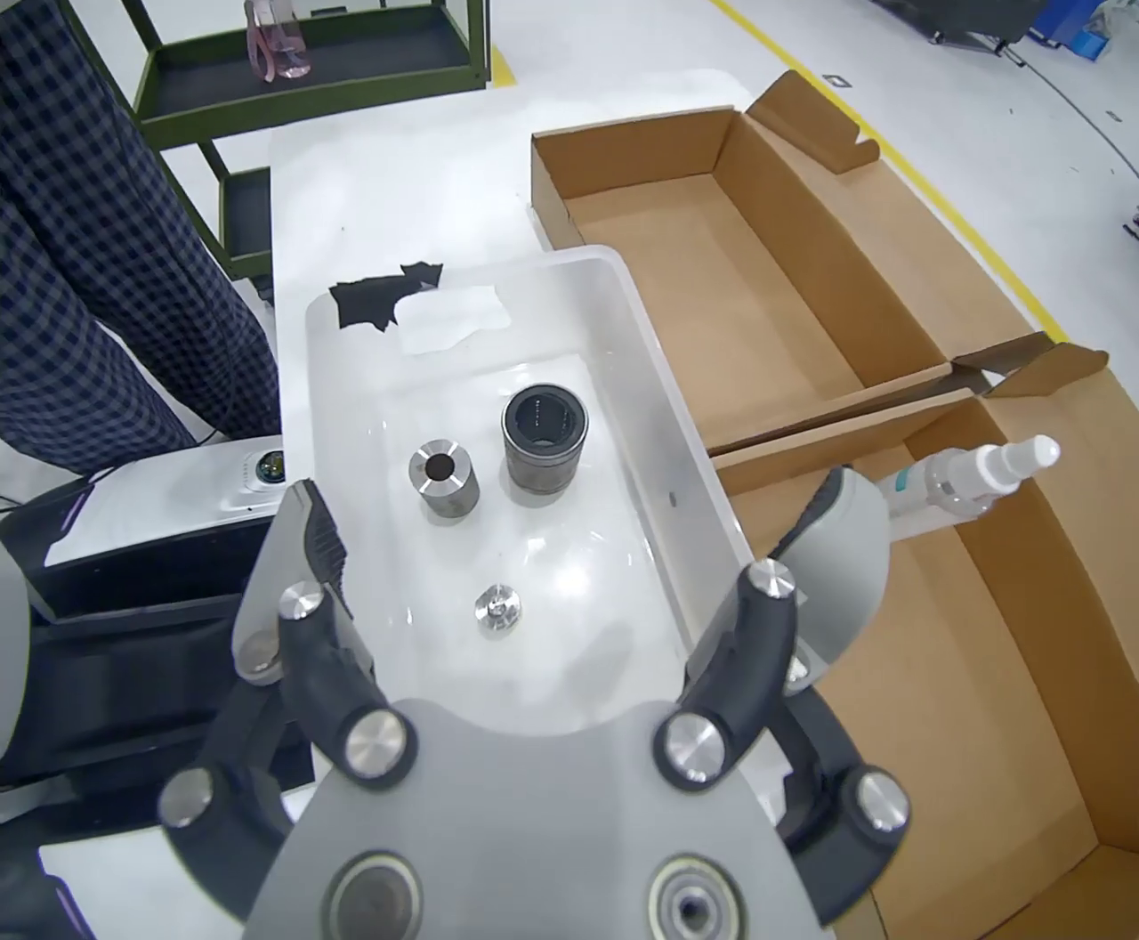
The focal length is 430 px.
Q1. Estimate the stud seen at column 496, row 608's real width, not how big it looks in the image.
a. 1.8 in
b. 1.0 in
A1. b. 1.0 in

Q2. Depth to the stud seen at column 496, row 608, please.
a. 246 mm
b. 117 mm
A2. a. 246 mm

